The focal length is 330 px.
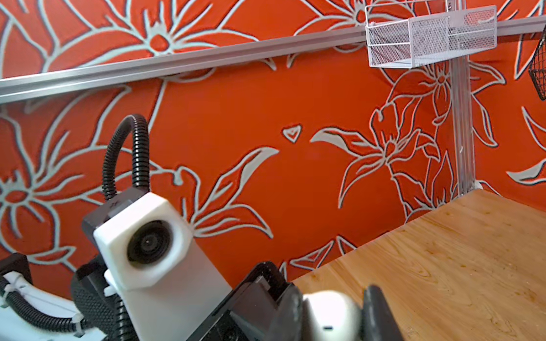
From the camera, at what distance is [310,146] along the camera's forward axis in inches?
27.48

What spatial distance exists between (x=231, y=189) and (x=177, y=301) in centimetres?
46.6

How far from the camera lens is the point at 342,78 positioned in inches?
26.96

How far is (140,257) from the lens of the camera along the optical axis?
0.585 feet

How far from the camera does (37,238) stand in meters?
0.590

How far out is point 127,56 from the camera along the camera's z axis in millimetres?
558

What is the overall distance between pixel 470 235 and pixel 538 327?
0.231 meters

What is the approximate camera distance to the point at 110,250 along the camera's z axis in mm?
167

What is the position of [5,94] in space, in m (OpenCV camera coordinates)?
(-0.354, -0.103, 0.512)

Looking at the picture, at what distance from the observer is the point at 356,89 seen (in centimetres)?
70.2

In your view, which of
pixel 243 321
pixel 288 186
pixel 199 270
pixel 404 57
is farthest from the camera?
pixel 288 186

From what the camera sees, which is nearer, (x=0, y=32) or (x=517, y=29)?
(x=0, y=32)

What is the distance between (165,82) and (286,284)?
0.453 m

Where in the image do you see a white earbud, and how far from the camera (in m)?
(330,327), 0.088 m

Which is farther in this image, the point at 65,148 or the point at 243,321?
the point at 65,148

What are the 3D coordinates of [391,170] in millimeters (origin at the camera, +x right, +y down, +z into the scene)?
(296, 1, 786)

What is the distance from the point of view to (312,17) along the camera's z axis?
63.3 cm

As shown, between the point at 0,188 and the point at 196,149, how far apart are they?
0.262 metres
